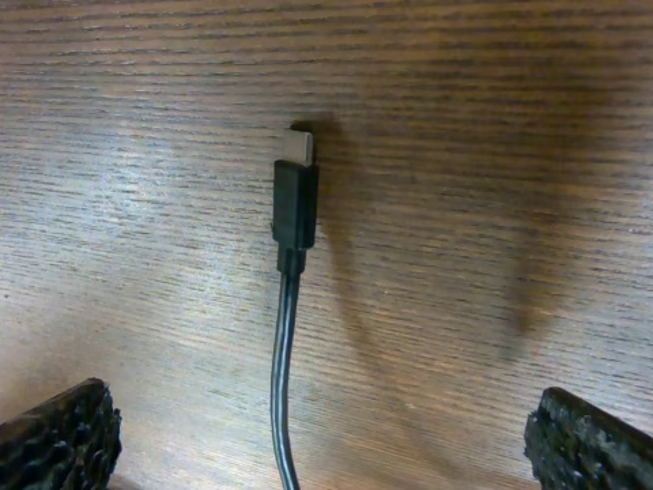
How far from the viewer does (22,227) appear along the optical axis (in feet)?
0.50

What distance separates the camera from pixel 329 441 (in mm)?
151

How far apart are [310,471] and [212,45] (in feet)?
0.48

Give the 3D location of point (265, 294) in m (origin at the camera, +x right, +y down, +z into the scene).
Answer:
(-0.017, 0.014, 0.125)

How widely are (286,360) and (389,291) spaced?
31 millimetres

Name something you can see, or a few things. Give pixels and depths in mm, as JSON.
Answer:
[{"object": "charger", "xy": [280, 368], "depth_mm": 113}]

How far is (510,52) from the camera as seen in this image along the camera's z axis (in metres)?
0.07

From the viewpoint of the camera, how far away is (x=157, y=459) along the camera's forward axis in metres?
0.21

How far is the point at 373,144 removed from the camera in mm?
91

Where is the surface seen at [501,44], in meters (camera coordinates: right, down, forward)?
(0.029, -0.034, 0.073)

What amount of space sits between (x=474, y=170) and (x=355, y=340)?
0.190 ft

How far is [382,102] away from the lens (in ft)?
0.28

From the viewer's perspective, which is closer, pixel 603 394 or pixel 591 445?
pixel 591 445

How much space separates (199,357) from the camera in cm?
15.3

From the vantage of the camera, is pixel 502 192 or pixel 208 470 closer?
pixel 502 192

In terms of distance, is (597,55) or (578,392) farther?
(578,392)

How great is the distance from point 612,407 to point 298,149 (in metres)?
0.09

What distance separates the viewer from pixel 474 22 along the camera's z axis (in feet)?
0.24
